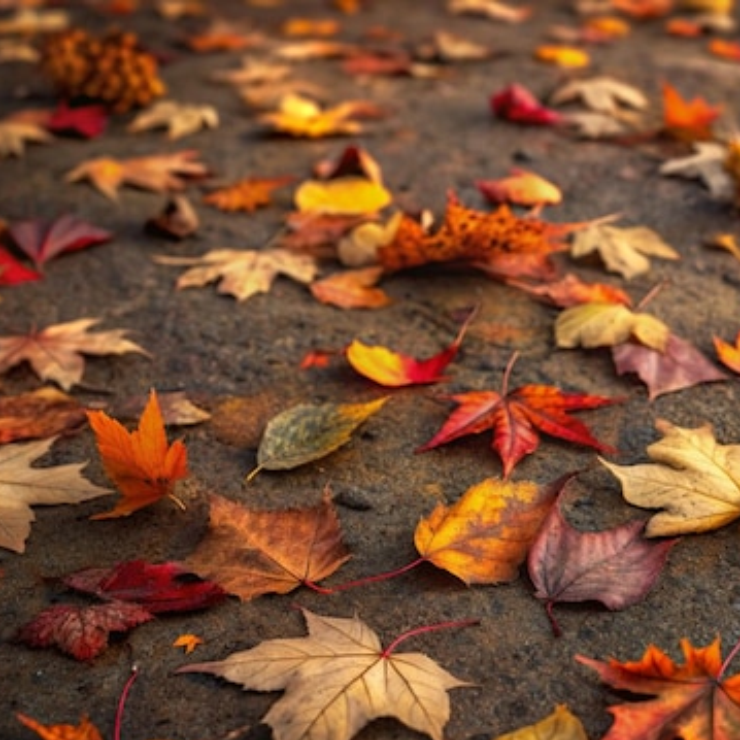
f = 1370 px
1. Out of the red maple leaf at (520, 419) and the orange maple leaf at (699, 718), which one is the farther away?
The red maple leaf
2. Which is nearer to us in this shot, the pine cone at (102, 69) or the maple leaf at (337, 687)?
The maple leaf
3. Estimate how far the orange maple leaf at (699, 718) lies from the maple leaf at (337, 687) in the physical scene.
~12.7 centimetres
